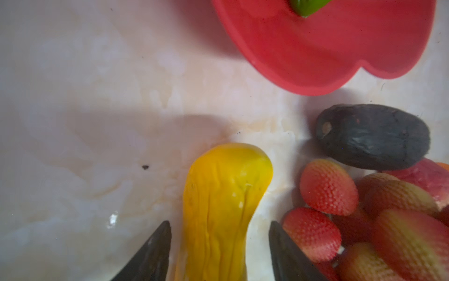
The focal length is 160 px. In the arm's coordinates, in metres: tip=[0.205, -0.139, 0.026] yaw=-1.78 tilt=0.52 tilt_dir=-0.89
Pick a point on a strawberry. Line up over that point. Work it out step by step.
Strawberry: pixel (328, 189)
Spot straight below the gripper: (217, 231)
Gap right in the picture ≈ 0.080 m
Gap up in the picture ≈ 0.016 m
Picture right, in the arm's axes = (cos(yaw), sin(yaw)) = (cos(-1.78), sin(-1.78)) = (-0.208, -0.978)
Picture up, in the arm's axes = (-sin(yaw), cos(yaw)) = (0.978, -0.208)
Move = gap right × picture right + gap up × picture up = 0.080 × (-0.208, -0.978) + 0.016 × (0.978, -0.208) = (-0.001, -0.082) m
New position = tip + move = (0.205, -0.139) + (-0.001, -0.082) = (0.204, -0.221) m
Distance to move = √((-0.001)² + (-0.082)²) = 0.082 m
Lined up already (within 0.02 m)? 0.082 ≥ 0.02, so no
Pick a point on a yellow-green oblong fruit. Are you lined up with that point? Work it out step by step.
Yellow-green oblong fruit: pixel (229, 176)
Spot straight below the gripper: (217, 231)
Gap right in the picture ≈ 0.000 m
Gap up in the picture ≈ 0.036 m
Picture right, in the arm's axes = (cos(yaw), sin(yaw)) = (cos(-1.78), sin(-1.78)) = (-0.208, -0.978)
Picture up, in the arm's axes = (-sin(yaw), cos(yaw)) = (0.978, -0.208)
Move = gap right × picture right + gap up × picture up = 0.000 × (-0.208, -0.978) + 0.036 × (0.978, -0.208) = (0.035, -0.007) m
New position = tip + move = (0.205, -0.139) + (0.035, -0.007) = (0.240, -0.146) m
Distance to move = √(0.035² + (-0.007)²) = 0.036 m
Lined up (within 0.02 m)? 0.036 ≥ 0.02, so no
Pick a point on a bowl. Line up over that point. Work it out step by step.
Bowl: pixel (309, 54)
Spot straight below the gripper: (217, 231)
Gap right in the picture ≈ 0.050 m
Gap up in the picture ≈ 0.096 m
Picture right, in the arm's axes = (cos(yaw), sin(yaw)) = (cos(-1.78), sin(-1.78)) = (-0.208, -0.978)
Picture up, in the arm's axes = (-sin(yaw), cos(yaw)) = (0.978, -0.208)
Move = gap right × picture right + gap up × picture up = 0.050 × (-0.208, -0.978) + 0.096 × (0.978, -0.208) = (0.083, -0.069) m
New position = tip + move = (0.205, -0.139) + (0.083, -0.069) = (0.288, -0.208) m
Distance to move = √(0.083² + (-0.069)²) = 0.108 m
Lined up already (within 0.02 m)? 0.108 ≥ 0.02, so no
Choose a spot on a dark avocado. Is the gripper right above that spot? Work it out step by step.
Dark avocado: pixel (373, 137)
Spot straight below the gripper: (217, 231)
Gap right in the picture ≈ 0.104 m
Gap up in the picture ≈ 0.052 m
Picture right, in the arm's axes = (cos(yaw), sin(yaw)) = (cos(-1.78), sin(-1.78)) = (-0.208, -0.978)
Picture up, in the arm's axes = (-sin(yaw), cos(yaw)) = (0.978, -0.208)
Move = gap right × picture right + gap up × picture up = 0.104 × (-0.208, -0.978) + 0.052 × (0.978, -0.208) = (0.029, -0.113) m
New position = tip + move = (0.205, -0.139) + (0.029, -0.113) = (0.234, -0.252) m
Distance to move = √(0.029² + (-0.113)²) = 0.117 m
Lined up (within 0.02 m)? 0.117 ≥ 0.02, so no
